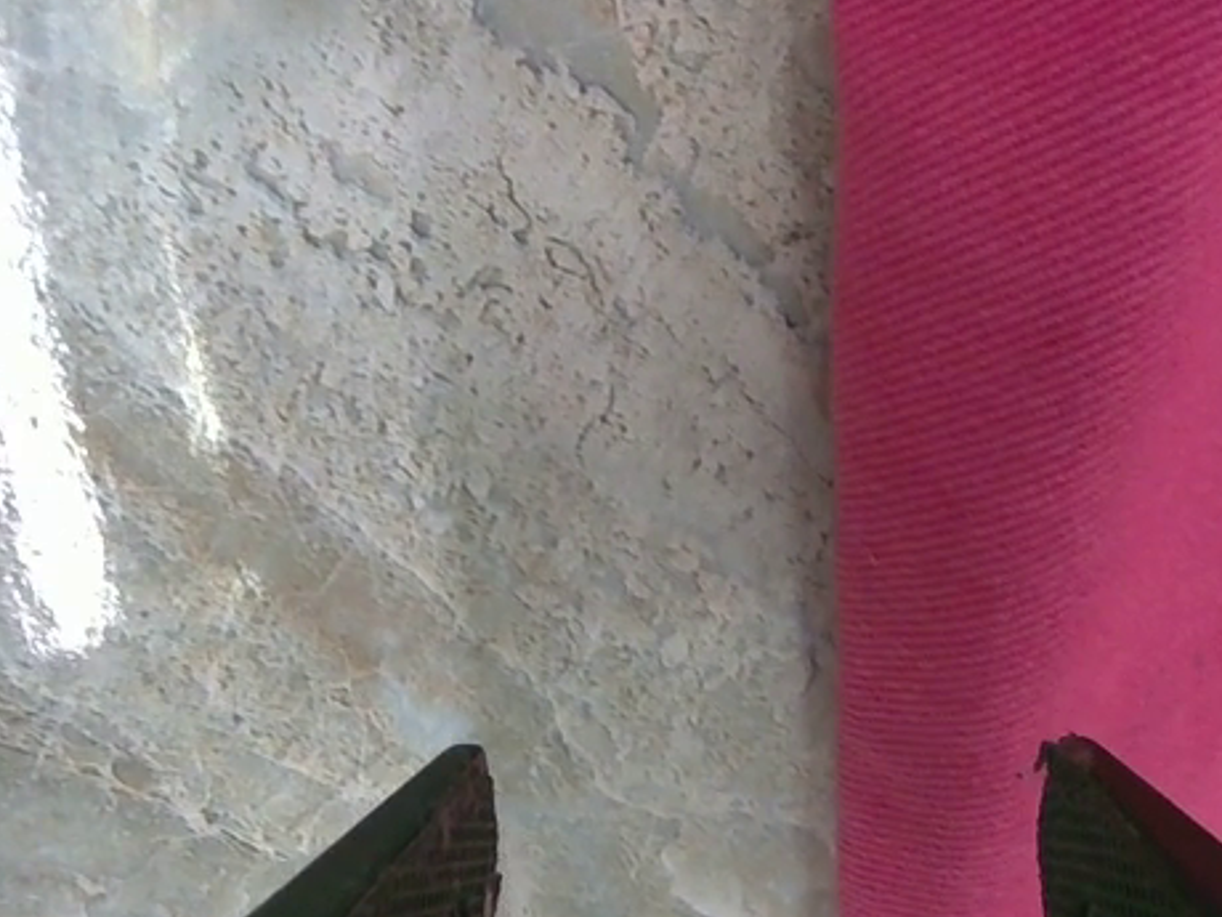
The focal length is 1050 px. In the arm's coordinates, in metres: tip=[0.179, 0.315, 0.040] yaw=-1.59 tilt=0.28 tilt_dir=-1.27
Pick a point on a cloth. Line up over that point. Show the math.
Cloth: at (1212, 261)
Spot straight below the gripper: (688, 604)
Gap right in the picture ≈ 0.048 m
Gap up in the picture ≈ 0.044 m
Picture right, in the arm's axes = (cos(yaw), sin(yaw)) = (cos(-1.59), sin(-1.59)) = (-0.019, -1.000)
Picture up, in the arm's axes = (-sin(yaw), cos(yaw)) = (1.000, -0.019)
Move = gap right × picture right + gap up × picture up = 0.048 × (-0.019, -1.000) + 0.044 × (1.000, -0.019) = (0.043, -0.049) m
Target = tip + move = (0.179, 0.315) + (0.043, -0.049) = (0.222, 0.266) m
Distance to move = √(0.043² + (-0.049)²) = 0.065 m
Lined up before moving (within 0.02 m)? 0.065 ≥ 0.02, so no
